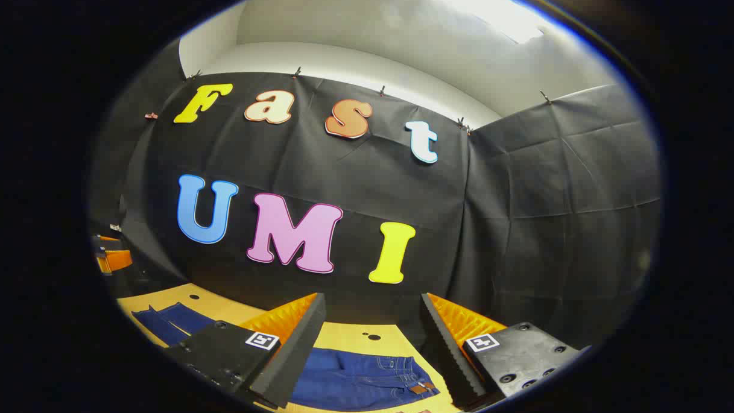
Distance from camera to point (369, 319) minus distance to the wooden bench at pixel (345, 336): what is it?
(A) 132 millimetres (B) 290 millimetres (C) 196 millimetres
A
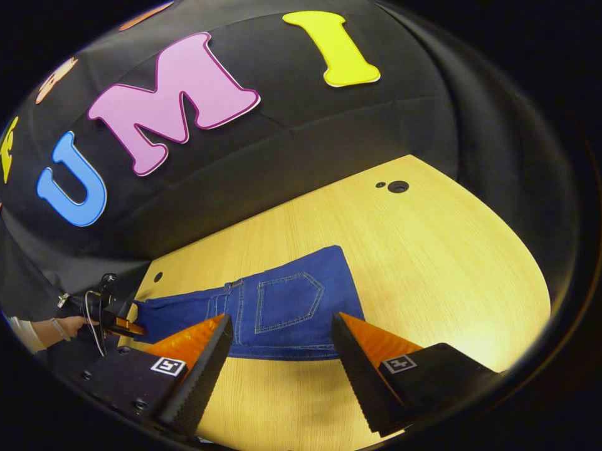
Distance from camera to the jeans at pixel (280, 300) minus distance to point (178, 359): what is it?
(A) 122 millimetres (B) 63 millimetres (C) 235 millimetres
C
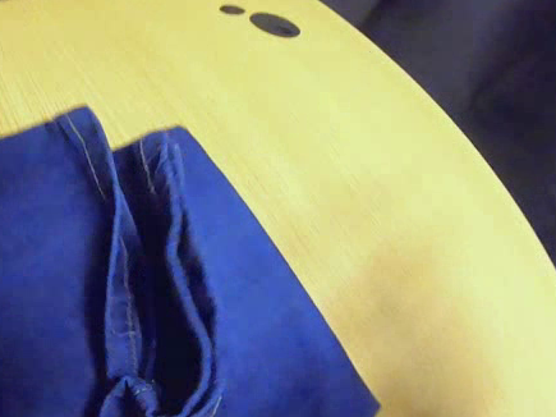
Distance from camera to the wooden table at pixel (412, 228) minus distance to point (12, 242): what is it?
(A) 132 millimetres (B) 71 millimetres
A
